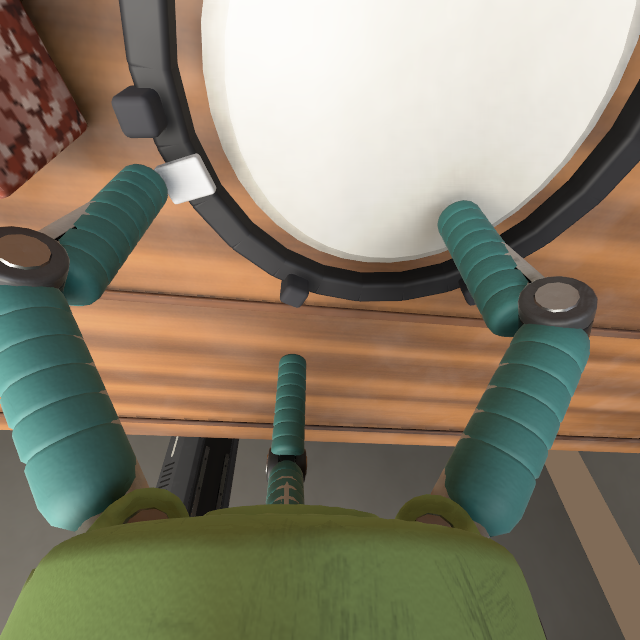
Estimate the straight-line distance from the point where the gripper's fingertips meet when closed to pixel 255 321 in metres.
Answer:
0.117

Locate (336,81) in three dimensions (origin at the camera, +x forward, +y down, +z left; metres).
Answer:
(0.090, -0.065, -0.004)

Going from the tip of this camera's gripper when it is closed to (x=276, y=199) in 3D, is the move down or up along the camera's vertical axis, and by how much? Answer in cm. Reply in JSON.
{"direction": "up", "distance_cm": 2.3}

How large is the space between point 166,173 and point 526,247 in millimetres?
132

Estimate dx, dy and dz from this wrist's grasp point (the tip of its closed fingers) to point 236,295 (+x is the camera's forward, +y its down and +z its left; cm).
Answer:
(9.0, 0.3, 4.8)

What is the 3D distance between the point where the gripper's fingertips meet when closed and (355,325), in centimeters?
12.0

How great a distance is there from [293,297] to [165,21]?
0.088 metres

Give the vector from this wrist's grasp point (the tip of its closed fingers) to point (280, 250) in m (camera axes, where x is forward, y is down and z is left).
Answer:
(0.005, -0.009, 0.009)

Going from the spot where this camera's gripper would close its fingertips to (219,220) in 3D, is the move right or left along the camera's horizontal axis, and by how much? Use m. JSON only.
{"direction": "left", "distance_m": 0.029}

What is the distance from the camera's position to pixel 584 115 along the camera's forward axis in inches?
3.81

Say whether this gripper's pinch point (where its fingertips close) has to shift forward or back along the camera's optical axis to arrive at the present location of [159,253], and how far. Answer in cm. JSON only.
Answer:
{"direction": "forward", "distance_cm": 6.4}

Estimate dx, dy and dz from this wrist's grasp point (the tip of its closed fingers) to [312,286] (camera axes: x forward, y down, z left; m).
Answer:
(0.014, 0.005, -0.004)

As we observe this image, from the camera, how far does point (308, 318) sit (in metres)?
0.235

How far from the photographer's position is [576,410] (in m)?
0.343

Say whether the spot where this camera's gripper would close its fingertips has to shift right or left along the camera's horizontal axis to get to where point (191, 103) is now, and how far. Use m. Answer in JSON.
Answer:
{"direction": "left", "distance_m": 0.046}

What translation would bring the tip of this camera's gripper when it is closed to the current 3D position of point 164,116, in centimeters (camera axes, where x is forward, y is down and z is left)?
(-3.5, -3.8, 3.7)

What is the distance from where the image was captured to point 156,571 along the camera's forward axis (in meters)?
0.033

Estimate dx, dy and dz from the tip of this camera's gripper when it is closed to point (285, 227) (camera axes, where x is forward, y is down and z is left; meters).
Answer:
(-0.001, -0.016, 0.006)

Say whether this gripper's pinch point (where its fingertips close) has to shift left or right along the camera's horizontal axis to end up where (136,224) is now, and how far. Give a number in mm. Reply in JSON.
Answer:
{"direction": "left", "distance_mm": 40}
